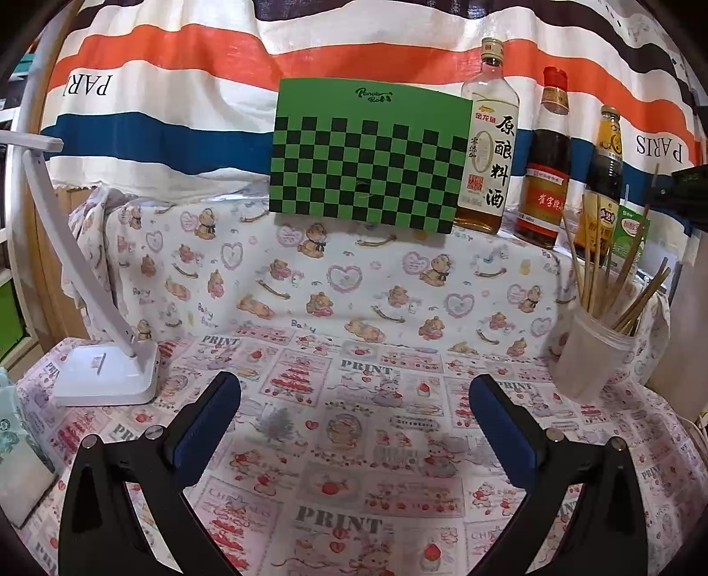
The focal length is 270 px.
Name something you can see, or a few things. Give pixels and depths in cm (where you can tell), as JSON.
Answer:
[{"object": "green checkered box", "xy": [367, 155], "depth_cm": 20.9}, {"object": "white desk lamp", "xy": [106, 372]}, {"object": "cup", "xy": [589, 359]}]

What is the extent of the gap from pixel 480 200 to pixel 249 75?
0.988 ft

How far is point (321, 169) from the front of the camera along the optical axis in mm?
217

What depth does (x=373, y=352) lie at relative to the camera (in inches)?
11.77

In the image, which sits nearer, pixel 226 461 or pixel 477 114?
pixel 226 461

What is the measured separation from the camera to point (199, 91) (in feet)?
0.665

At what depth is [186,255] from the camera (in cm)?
28.6

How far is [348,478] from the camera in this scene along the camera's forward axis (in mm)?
157

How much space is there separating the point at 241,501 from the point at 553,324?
0.389 m

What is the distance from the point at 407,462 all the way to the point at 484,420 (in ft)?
0.374

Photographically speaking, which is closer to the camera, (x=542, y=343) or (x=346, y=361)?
(x=346, y=361)

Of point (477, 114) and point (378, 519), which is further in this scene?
point (477, 114)

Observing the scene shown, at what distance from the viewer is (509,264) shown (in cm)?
26.3

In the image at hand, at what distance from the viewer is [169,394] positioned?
0.660 ft

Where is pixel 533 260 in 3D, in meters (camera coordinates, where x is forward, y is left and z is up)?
(0.257, -0.205, 0.040)

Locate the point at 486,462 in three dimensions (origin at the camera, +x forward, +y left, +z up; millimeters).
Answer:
(170, -108, -134)

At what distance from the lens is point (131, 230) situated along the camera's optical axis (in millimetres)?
274

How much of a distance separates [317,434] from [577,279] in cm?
31.8
